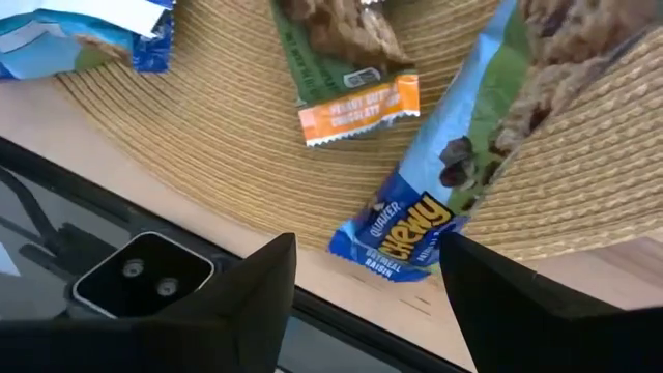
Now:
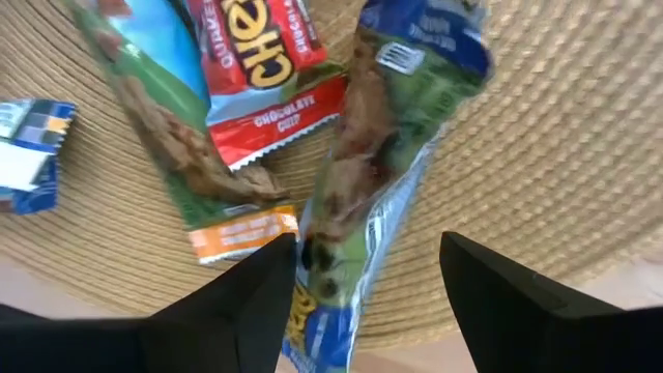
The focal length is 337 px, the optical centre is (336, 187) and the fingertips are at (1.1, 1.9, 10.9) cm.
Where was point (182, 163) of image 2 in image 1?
[311, 7]
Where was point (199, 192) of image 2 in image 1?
[322, 49]
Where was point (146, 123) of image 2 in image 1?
out of view
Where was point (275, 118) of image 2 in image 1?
out of view
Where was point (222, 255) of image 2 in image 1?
[329, 137]
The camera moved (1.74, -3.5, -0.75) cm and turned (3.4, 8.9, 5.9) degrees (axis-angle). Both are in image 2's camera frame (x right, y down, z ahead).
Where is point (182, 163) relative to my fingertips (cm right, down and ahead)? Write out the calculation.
Same point in image 1: (311, 7)
Lens distortion: small
With the camera's turn undone = (311, 7) rotated by (-3.4, -8.9, -5.9) degrees = (241, 34)
Parallax in y = 34 − 163 = -129 px
Pixels from centre = 34 − 187 = -153 px
Depth = (focal length × move down − pixels from centre × move ahead) ÷ parallax = (337 × (-3.5) − (-153) × (-0.75)) ÷ (-129) = (-1179.5 − 114.75) ÷ (-129) = -1294.25 ÷ (-129) = 10.0 cm
Right of the camera = (x − centre x) × depth ÷ focal length = (182 − 336) × 10.0 ÷ 337 = -4.6 cm
Down from the camera = (y − centre y) × depth ÷ focal length = (163 − 187) × 10.0 ÷ 337 = -0.7 cm
From the fingertips = (right, down, depth) − fingertips = (-4.6, -0.7, 10.0) − (1.1, 1.9, 10.9) = (-5.7, -2.6, -0.9) cm
Between the fingers? no
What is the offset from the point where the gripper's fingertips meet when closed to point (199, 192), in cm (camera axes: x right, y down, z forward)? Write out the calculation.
Same point in image 1: (322, 49)
Lens distortion: small
With the camera's turn undone = (322, 49) rotated by (-3.4, -8.9, -5.9) degrees = (257, 74)
Parallax in y = 74 − 192 = -118 px
Pixels from centre = 74 − 187 = -113 px
Depth = (focal length × move down − pixels from centre × move ahead) ÷ parallax = (337 × (-3.5) − (-113) × (-0.75)) ÷ (-118) = (-1179.5 − 84.75) ÷ (-118) = -1264.25 ÷ (-118) = 10.7 cm
Right of the camera = (x − centre x) × depth ÷ focal length = (199 − 336) × 10.7 ÷ 337 = -4.3 cm
Down from the camera = (y − centre y) × depth ÷ focal length = (192 − 187) × 10.7 ÷ 337 = 0.2 cm
From the fingertips = (right, down, depth) − fingertips = (-4.3, 0.2, 10.7) − (1.1, 1.9, 10.9) = (-5.4, -1.7, -0.2) cm
Between the fingers? no
